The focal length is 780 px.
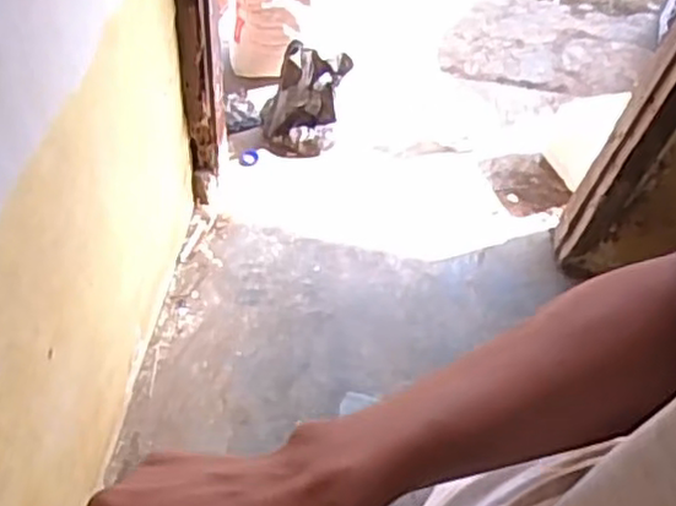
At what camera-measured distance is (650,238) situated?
162.8 cm

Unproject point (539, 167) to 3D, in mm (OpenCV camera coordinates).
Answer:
(488, -213, 1944)

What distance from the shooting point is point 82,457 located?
1241 millimetres

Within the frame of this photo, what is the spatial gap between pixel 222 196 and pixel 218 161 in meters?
0.09

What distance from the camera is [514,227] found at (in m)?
1.80

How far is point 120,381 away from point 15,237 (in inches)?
21.93

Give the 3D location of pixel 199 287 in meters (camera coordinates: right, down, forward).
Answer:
(-0.291, 0.072, 1.616)

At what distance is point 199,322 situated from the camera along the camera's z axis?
157.9cm

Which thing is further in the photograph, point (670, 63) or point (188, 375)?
point (188, 375)

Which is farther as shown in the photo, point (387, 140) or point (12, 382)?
point (387, 140)

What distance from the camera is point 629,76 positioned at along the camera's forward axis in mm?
2134

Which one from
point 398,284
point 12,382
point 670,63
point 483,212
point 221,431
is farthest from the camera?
point 483,212

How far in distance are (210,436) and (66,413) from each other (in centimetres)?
40.7

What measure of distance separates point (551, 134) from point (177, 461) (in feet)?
5.99

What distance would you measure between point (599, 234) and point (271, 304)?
2.239 feet

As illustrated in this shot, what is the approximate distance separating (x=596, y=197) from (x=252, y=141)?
30.47 inches

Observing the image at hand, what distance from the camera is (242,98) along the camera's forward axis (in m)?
1.92

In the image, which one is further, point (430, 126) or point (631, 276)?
point (430, 126)

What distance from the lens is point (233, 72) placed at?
1983 millimetres

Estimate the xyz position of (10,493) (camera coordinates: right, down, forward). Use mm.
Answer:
(-411, 301, 966)

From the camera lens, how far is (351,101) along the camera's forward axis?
1842mm

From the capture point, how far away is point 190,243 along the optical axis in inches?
65.38

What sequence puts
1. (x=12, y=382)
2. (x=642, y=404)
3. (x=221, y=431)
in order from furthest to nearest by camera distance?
(x=221, y=431), (x=12, y=382), (x=642, y=404)
